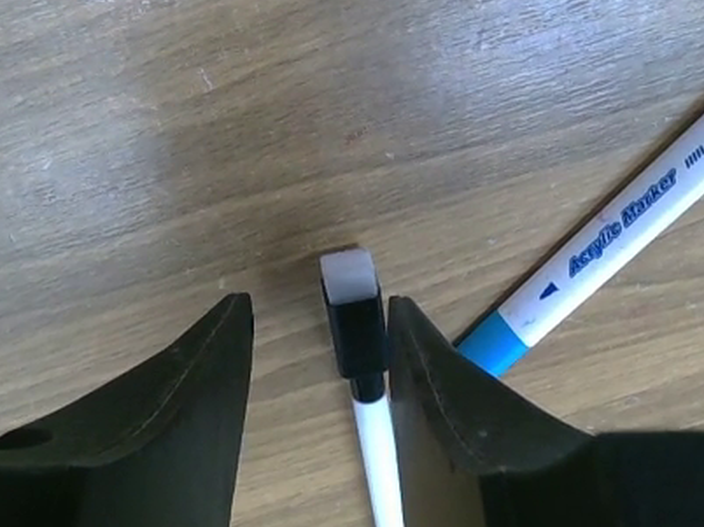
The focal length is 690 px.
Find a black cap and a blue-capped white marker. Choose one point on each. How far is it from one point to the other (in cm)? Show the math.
Black cap: at (358, 338), depth: about 15.9 cm
Blue-capped white marker: at (668, 193), depth: about 15.6 cm
Difference in the image plane: about 7.8 cm
Depth difference = 15.9 - 15.6 = 0.3 cm
Total distance = sqrt(difference in the image plane^2 + depth difference^2) = sqrt(7.8^2 + 0.3^2) = 7.8 cm
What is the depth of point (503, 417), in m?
0.083
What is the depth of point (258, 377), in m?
0.176
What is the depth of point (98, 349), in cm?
16.5
